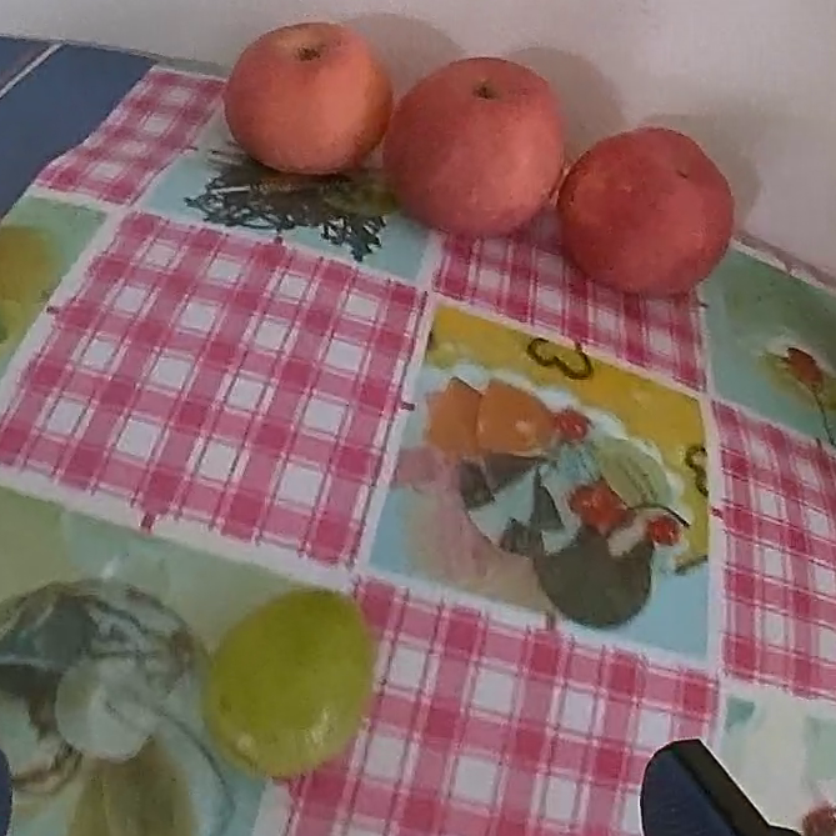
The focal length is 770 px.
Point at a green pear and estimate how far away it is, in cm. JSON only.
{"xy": [291, 681], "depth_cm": 17.3}
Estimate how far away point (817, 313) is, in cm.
32.9
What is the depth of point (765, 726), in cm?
21.2
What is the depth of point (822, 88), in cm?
27.1
